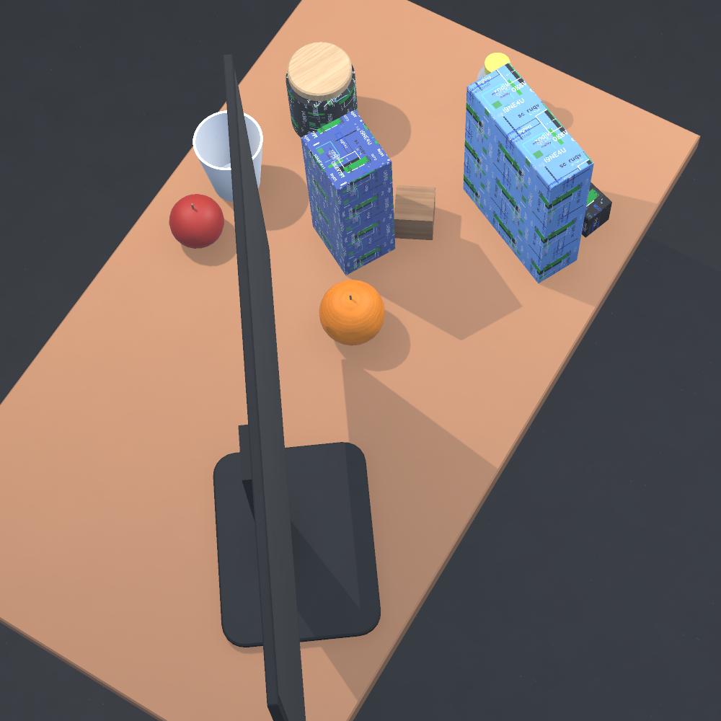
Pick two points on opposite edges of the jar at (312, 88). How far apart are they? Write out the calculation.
True size ≈ 8.0 cm
Edges: (288, 92), (355, 83)
Apparent size = √((355 − 288)² + (92 − 83)²) = 68 px
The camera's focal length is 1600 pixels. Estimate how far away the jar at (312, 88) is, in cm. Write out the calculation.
Depth = focal length × true size / apparent size = 1600 × 8.0 / 68 = 188.2 cm
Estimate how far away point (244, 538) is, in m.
1.731
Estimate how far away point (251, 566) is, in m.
1.718
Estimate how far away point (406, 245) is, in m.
1.886
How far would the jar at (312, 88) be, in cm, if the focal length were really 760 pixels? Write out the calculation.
Depth = focal length × true size / apparent size = 760 × 8.0 / 68 = 89.4 cm
